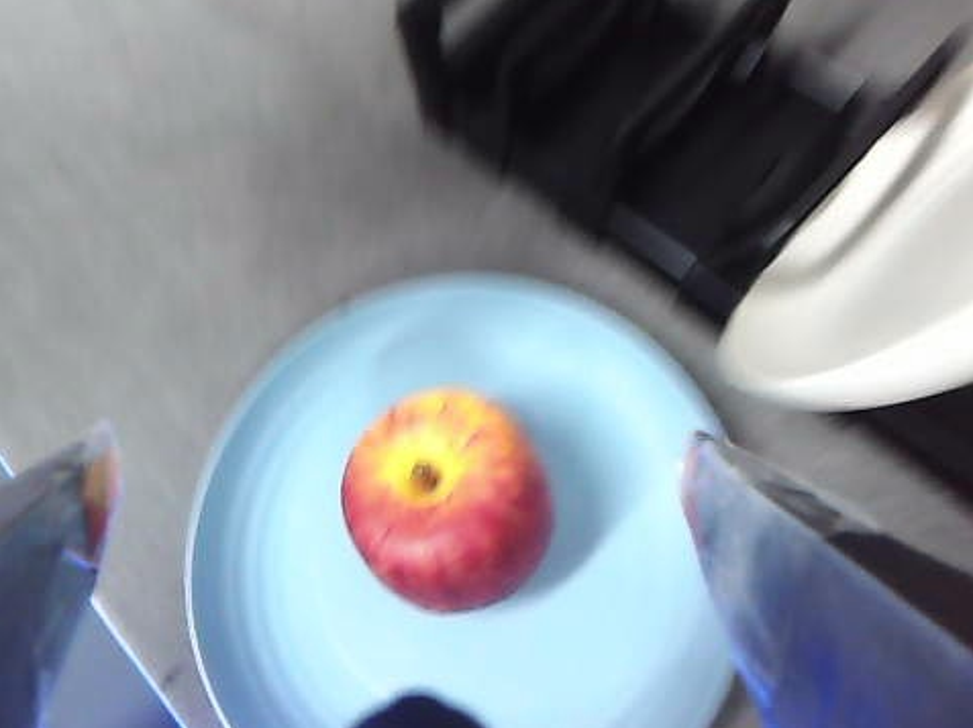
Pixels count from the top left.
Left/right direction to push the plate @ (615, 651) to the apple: left.
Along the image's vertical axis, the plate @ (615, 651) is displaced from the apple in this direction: down.
